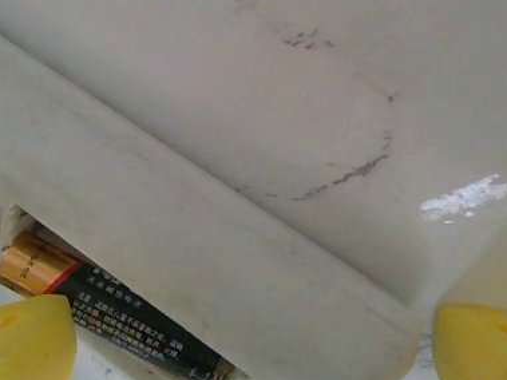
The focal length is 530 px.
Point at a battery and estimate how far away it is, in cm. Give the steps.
Position in the image: (34, 268)
Opposite edges: (4, 251), (230, 372)
Apparent size = √((230 − 4)² + (372 − 251)²) = 256 px
Physical size ≈ 4.6 cm
Distance from the camera = focal length × physical size ÷ apparent size = 530 × 4.6 ÷ 256 = 9.5 cm
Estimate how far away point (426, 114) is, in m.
0.07
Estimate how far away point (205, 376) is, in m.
0.09
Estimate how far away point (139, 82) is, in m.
0.09
